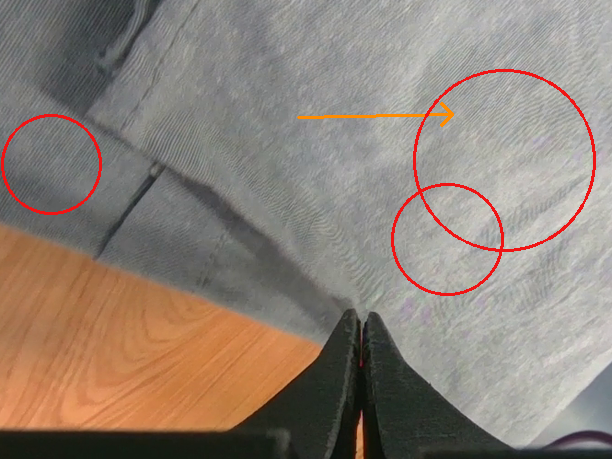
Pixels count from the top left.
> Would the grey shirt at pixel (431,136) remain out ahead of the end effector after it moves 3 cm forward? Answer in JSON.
{"result": true}
